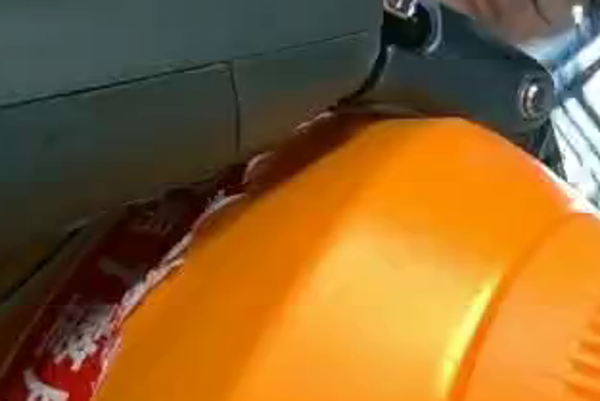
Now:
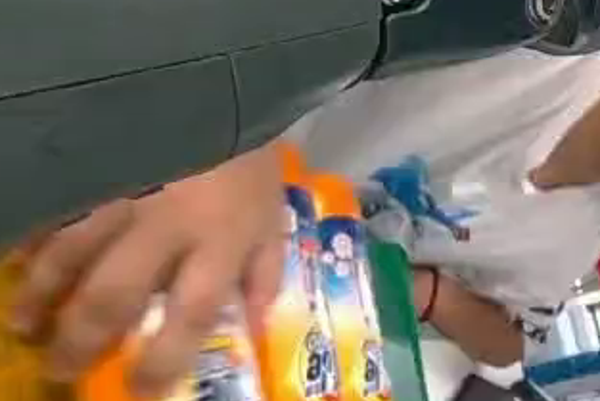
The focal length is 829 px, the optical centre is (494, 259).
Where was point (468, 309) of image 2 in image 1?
hidden
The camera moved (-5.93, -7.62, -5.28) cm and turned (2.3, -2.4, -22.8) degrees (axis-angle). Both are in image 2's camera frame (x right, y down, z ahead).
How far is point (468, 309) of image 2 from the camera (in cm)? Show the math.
In image 1: hidden, so can't triangulate
Depth ≈ 104.7 cm
